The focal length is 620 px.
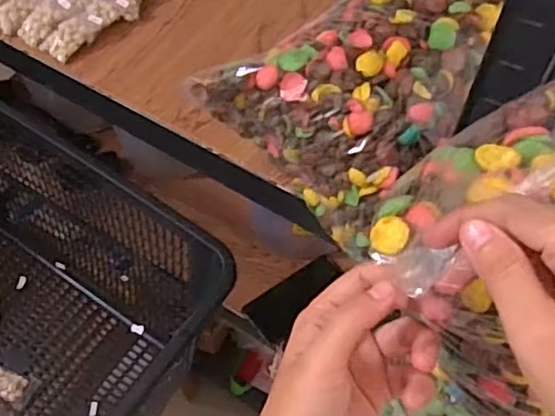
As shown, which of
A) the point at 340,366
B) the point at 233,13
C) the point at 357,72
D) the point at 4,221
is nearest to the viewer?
the point at 340,366

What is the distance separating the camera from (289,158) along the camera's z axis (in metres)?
0.540

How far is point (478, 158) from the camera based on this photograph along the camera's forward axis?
32.2 centimetres

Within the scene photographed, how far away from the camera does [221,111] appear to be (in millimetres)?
546

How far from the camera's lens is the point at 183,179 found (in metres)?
1.078

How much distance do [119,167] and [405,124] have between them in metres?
0.704

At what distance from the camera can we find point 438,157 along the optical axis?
13.32 inches

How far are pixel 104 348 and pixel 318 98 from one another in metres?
0.589

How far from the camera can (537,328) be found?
224 millimetres

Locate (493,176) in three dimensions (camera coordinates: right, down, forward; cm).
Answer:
(9.9, -1.4, 31.0)

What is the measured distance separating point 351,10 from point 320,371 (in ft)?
1.187

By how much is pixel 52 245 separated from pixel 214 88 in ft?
1.878

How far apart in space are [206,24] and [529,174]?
0.552 m

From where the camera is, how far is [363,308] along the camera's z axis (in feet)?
0.905

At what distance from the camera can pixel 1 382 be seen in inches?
33.06

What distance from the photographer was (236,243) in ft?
3.546

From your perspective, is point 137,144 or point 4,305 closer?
point 4,305

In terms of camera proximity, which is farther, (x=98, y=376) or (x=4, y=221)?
(x=4, y=221)

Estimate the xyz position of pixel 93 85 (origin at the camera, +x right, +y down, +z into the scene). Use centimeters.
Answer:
(-21.2, -13.9, 69.9)

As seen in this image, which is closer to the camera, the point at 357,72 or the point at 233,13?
the point at 357,72

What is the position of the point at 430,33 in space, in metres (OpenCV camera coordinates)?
(0.115, -0.134, 0.519)

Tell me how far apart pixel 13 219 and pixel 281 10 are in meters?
0.551

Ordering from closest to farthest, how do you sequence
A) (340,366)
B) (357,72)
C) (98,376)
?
1. (340,366)
2. (357,72)
3. (98,376)
